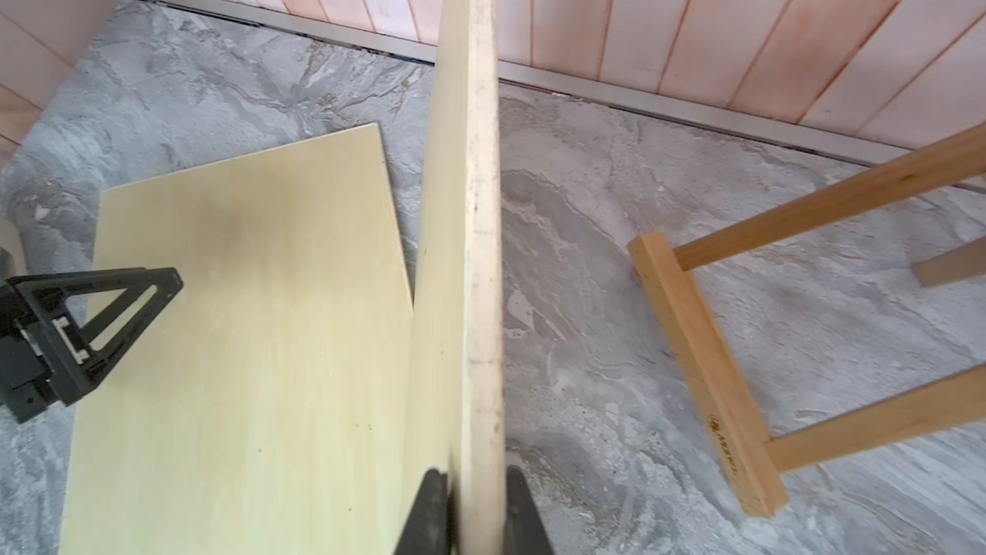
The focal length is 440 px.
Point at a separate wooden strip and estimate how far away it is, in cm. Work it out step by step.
Pixel: (707, 362)
Edges: (687, 384), (736, 362)
Apparent span = sqrt((736 - 687)**2 + (384 - 362)**2) = 54 px
Real span ~ 3.8 cm
Depth = focal length * real span / apparent span = 440 * 3.8 / 54 = 31.0 cm
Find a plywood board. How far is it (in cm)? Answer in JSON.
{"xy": [234, 517], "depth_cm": 34.7}
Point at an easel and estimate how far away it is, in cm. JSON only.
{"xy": [889, 419], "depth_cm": 23.2}
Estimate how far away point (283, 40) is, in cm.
56.7
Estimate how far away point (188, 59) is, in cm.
58.1
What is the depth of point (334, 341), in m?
0.392
